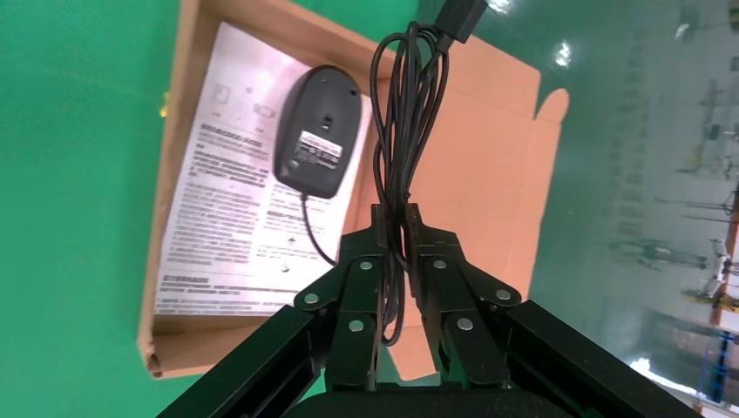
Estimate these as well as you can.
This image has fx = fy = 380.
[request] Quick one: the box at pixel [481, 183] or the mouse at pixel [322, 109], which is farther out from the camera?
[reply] box
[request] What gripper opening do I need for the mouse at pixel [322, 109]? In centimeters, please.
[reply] 5.9
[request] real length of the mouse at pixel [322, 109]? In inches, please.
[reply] 3.7
